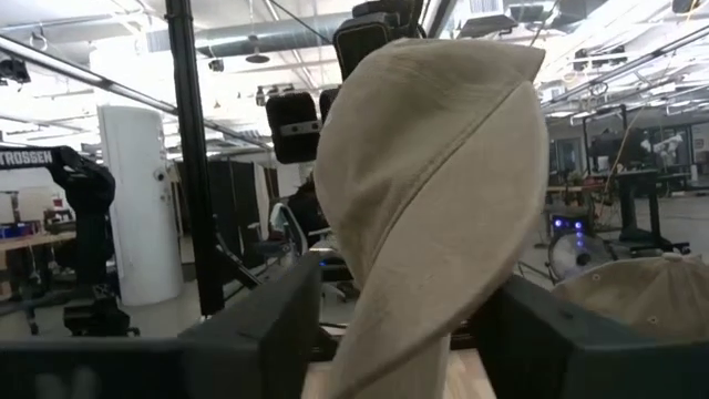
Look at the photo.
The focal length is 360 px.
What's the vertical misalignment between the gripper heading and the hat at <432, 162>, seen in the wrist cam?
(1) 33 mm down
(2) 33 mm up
(2)
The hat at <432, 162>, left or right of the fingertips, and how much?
9 mm to the right
